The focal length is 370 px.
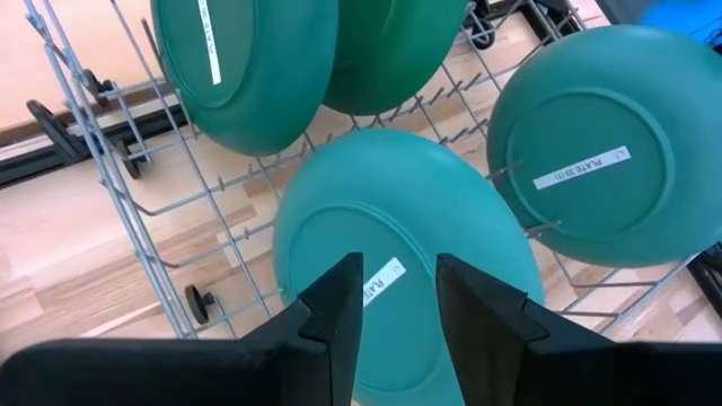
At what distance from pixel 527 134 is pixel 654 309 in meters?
0.387

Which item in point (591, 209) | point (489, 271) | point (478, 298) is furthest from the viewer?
point (591, 209)

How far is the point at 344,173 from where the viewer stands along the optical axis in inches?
10.39

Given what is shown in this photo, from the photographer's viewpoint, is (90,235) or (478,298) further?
(90,235)

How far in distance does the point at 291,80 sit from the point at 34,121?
0.334 m

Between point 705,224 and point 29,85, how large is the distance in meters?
0.715

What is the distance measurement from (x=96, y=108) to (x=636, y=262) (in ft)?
2.022

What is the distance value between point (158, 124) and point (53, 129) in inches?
3.79

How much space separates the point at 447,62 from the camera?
0.576 metres

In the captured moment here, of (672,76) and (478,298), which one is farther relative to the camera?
(672,76)

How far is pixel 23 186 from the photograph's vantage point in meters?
0.382

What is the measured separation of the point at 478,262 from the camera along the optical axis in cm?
21.5

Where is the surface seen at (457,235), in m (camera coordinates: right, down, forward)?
(0.056, 0.017, 0.221)

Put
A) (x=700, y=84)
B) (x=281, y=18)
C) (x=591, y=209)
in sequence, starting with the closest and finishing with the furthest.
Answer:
(x=281, y=18) < (x=700, y=84) < (x=591, y=209)

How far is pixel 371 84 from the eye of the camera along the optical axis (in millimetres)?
354

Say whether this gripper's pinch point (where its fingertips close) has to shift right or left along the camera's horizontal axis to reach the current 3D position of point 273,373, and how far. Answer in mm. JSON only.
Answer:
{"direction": "left", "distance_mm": 19}

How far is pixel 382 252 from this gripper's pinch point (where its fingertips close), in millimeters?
142

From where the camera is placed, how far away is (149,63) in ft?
1.471

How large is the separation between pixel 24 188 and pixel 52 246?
0.228ft

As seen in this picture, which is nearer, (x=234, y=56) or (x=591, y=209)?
(x=234, y=56)

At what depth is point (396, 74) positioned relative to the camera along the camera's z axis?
0.342m

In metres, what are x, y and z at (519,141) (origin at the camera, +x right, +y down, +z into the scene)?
(0.174, -0.073, 0.410)

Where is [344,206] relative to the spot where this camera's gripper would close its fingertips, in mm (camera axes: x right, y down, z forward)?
(-24, -19, 150)

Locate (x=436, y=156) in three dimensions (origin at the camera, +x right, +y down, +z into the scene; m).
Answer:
(0.046, -0.032, 0.237)

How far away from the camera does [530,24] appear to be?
64.5 cm

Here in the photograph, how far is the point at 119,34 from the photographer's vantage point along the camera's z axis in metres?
0.450

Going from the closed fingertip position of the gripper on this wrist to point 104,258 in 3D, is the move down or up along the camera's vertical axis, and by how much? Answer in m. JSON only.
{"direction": "down", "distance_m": 0.037}
